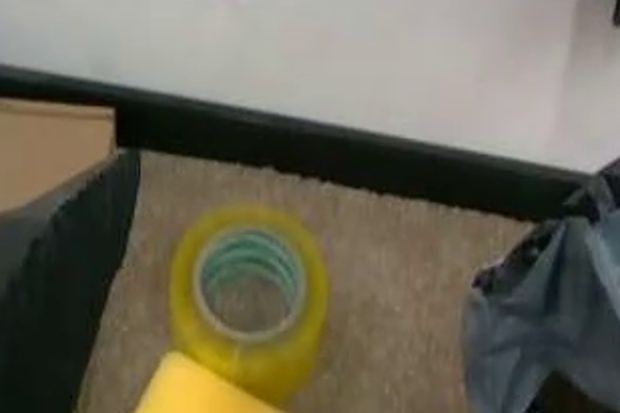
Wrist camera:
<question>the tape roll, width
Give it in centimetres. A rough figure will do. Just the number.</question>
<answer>12</answer>
